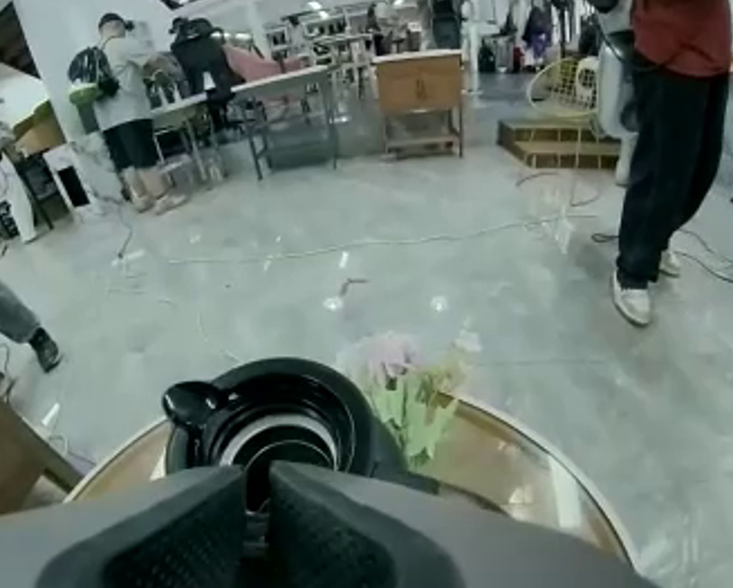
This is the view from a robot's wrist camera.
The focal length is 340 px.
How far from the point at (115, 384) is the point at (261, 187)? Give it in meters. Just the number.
1.836
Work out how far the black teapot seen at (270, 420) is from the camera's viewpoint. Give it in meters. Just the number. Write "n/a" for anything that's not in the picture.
0.154
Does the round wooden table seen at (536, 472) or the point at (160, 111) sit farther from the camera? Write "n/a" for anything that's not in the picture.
point at (160, 111)
